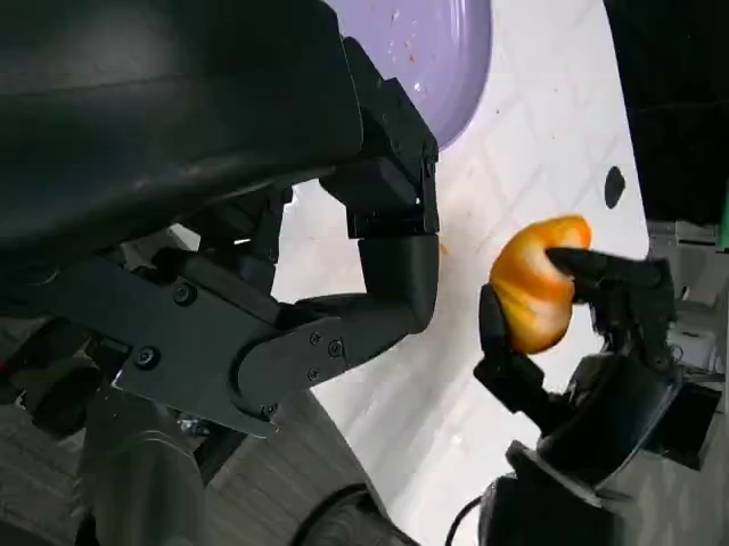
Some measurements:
For the log: distance between the spot at pixel (655, 330) and the spot at pixel (650, 374) (cm)? Return JSON. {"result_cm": 2.5}
The spot at pixel (655, 330) is less than 60 cm from camera, true? Return JSON. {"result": true}
Would the spot at pixel (558, 284) be farther from the viewpoint than the spot at pixel (620, 389)? Return JSON. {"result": true}
